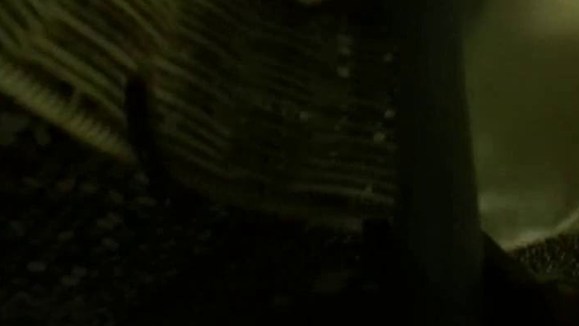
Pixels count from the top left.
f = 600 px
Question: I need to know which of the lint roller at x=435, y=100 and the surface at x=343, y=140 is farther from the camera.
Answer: That would be the surface at x=343, y=140.

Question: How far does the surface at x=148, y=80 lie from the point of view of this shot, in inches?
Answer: About 8.0 inches from the camera.

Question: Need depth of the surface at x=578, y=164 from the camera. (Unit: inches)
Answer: Somewhere near 7.5 inches.

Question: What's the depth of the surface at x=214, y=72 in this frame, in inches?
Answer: I'd estimate 8.8 inches.

